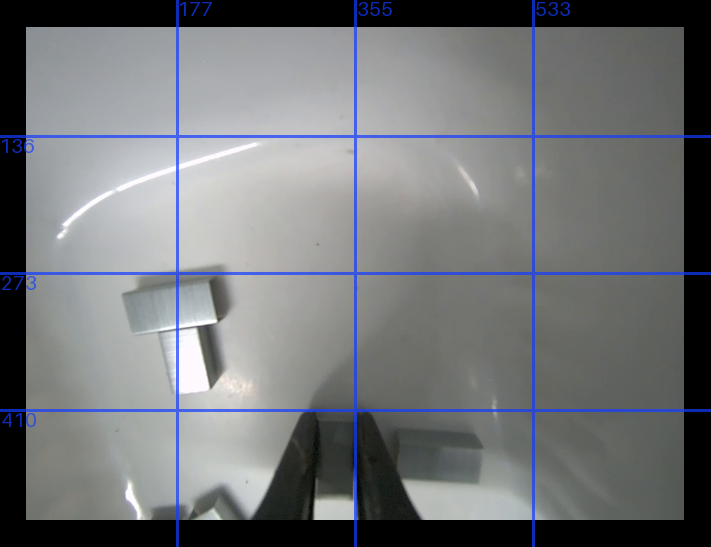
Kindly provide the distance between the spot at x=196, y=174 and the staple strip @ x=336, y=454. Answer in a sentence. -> It's about 0.088 m.
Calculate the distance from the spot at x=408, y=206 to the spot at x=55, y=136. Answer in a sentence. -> It's about 0.101 m.
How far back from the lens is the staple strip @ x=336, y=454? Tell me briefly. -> 0.090 m.
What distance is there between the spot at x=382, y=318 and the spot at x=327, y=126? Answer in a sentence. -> It comes to 0.054 m.
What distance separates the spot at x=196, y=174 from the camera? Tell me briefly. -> Approximately 0.076 m.
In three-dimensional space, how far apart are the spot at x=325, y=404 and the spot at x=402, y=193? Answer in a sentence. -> It comes to 0.067 m.
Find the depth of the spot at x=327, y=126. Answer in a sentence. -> Its depth is about 0.075 m.
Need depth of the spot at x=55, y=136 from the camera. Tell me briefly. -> Roughly 0.074 m from the viewpoint.
